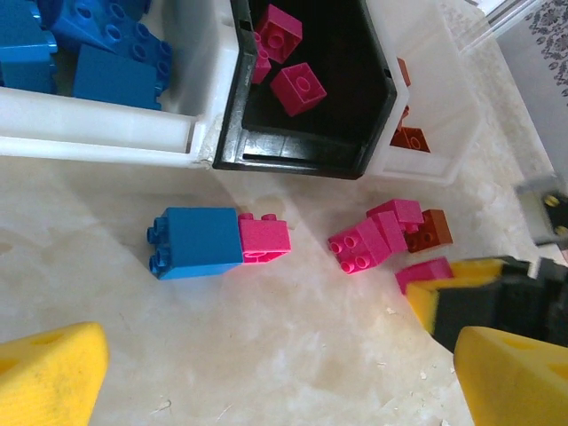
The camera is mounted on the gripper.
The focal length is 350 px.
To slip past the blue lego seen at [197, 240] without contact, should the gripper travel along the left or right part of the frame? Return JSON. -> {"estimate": "right"}
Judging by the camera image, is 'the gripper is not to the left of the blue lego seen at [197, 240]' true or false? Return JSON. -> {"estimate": "true"}
